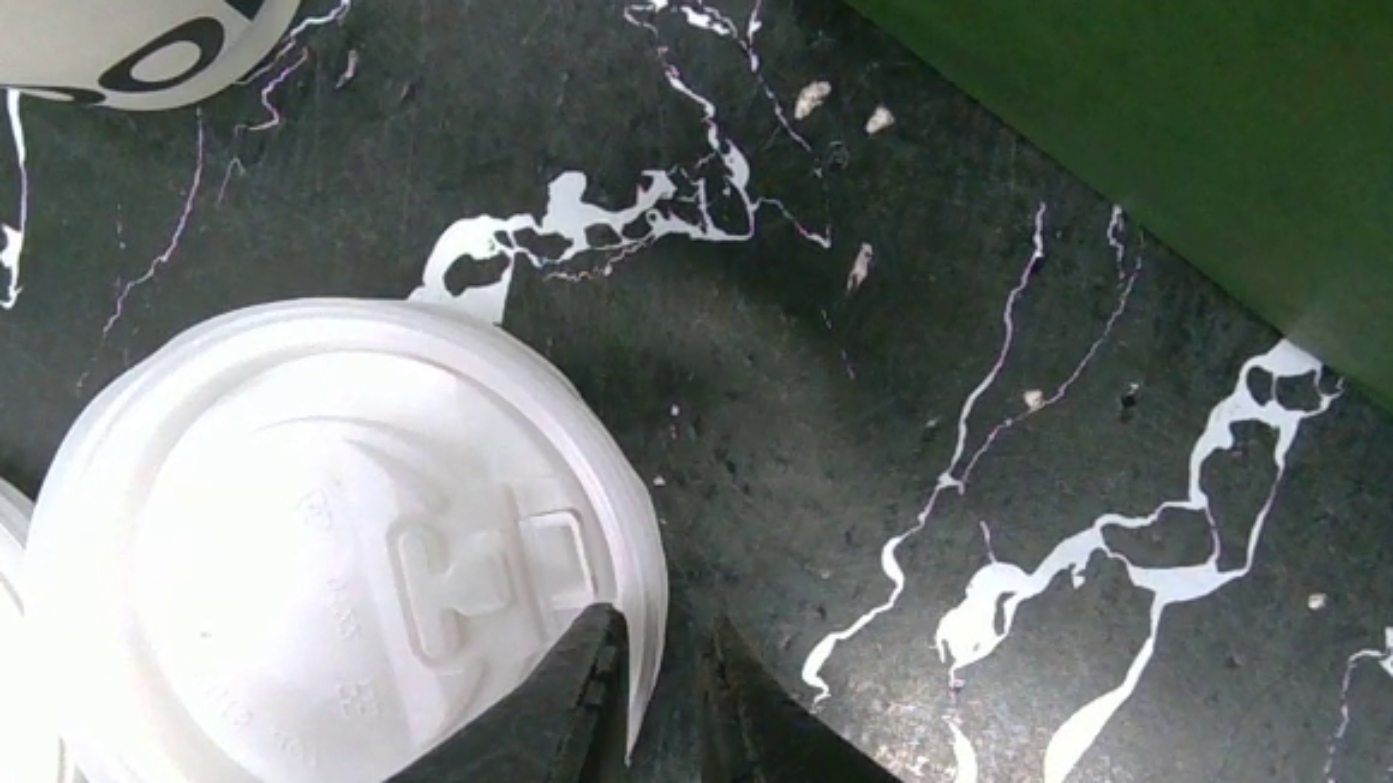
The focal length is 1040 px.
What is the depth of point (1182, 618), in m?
0.180
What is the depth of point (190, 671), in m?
0.160
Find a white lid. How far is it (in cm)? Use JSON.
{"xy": [342, 515], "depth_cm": 15.3}
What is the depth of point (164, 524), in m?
0.155
